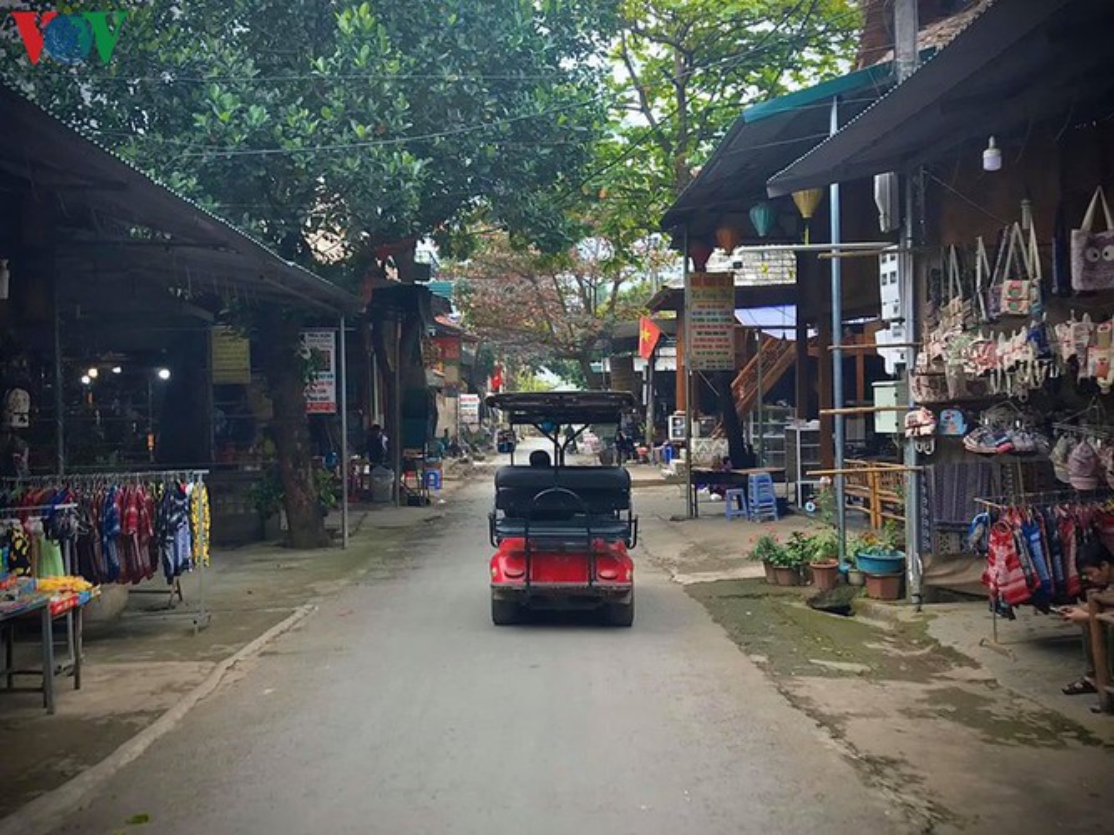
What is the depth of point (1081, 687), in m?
6.953
